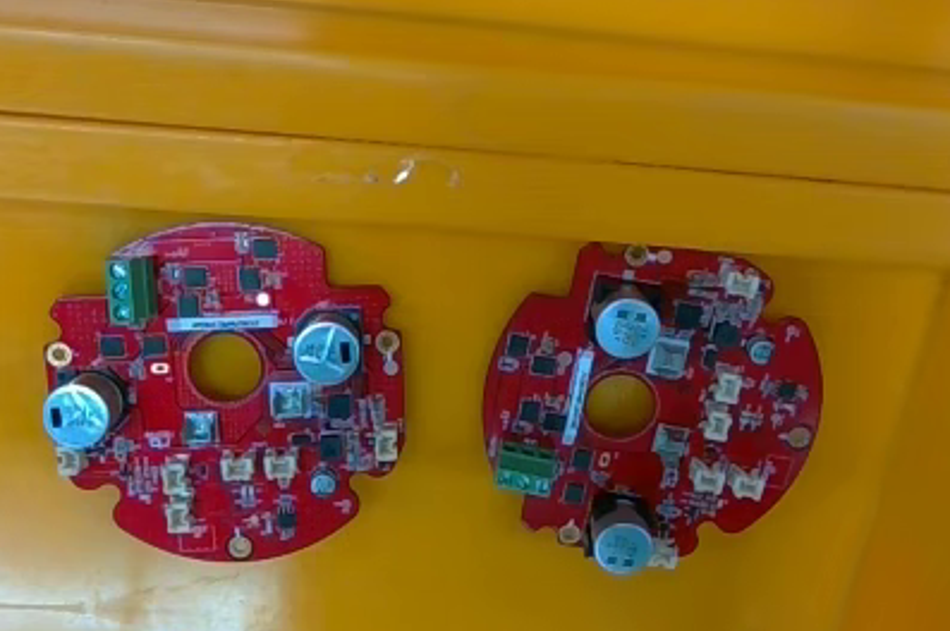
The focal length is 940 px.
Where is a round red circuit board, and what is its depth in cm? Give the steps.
Position in the image: (733, 407)
Edges: (522, 515), (769, 296)
Size in the image = sqrt((769 - 522)^2 + (515 - 296)^2) = 330 px
True size ≈ 9.0 cm
Depth = focal length * true size / size in the image = 940 * 9.0 / 330 = 25.6 cm
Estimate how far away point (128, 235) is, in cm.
23.7
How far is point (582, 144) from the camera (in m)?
0.172
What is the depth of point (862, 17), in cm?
22.9
